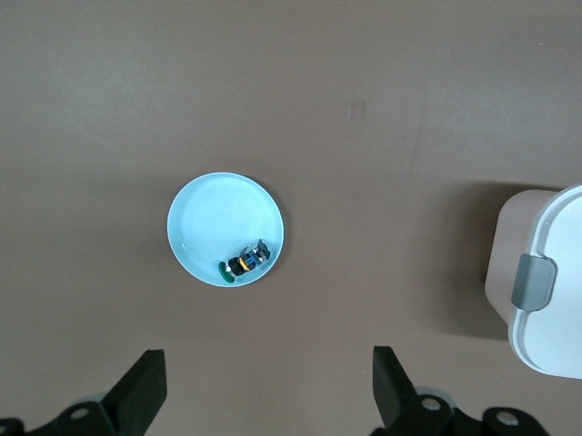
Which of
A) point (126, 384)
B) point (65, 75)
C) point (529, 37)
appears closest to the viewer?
point (126, 384)

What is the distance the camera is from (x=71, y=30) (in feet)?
1.699

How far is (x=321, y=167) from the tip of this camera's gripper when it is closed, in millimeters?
402

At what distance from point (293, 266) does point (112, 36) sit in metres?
0.441

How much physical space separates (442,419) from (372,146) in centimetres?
46.5

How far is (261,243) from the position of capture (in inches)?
21.80

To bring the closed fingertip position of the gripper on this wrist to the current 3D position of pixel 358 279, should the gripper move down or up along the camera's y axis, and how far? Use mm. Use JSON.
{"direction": "down", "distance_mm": 31}

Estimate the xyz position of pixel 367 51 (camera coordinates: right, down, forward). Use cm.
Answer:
(10.5, -24.2, 49.7)

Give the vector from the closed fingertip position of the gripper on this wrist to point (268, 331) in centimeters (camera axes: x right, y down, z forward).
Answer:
(-3.2, 12.4, 43.6)

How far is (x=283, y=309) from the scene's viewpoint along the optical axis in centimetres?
59.0

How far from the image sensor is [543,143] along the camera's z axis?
0.508 metres

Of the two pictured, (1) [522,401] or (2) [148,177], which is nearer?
(2) [148,177]

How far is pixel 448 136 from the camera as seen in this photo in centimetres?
51.4

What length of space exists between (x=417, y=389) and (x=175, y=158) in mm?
559

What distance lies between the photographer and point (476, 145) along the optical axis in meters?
0.514

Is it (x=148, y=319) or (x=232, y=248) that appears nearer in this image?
(x=232, y=248)

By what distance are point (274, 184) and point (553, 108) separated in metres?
0.416

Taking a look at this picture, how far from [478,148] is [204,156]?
0.412 m

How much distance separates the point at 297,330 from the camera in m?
0.596

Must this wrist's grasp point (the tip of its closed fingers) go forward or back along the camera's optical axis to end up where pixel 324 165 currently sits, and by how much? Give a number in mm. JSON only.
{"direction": "forward", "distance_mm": 371}

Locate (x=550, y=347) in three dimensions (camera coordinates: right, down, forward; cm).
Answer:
(30.2, 14.8, 41.1)

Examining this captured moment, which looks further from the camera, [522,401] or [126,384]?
[522,401]

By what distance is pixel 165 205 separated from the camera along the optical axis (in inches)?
22.25

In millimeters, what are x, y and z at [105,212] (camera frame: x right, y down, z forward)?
(-308, -16, 574)

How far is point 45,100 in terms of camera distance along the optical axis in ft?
1.779

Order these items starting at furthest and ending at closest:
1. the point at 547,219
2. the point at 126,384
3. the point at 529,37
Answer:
the point at 529,37, the point at 547,219, the point at 126,384

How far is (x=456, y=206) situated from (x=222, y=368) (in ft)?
1.564
